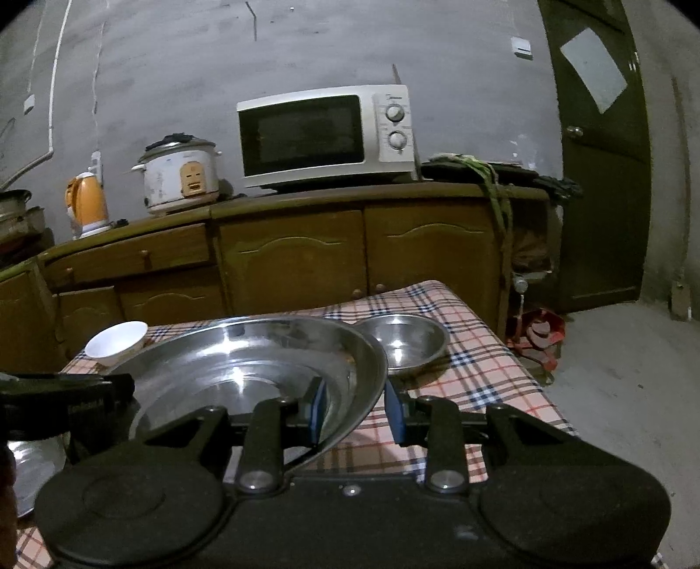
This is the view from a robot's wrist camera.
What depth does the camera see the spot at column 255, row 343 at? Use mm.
~219 millimeters

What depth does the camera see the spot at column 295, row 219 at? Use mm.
~739 millimeters

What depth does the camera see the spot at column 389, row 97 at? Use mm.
~689 millimeters

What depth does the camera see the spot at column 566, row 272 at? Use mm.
~1334 millimeters

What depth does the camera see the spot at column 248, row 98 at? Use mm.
~1009 millimeters

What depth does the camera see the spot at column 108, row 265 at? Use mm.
~740 millimeters

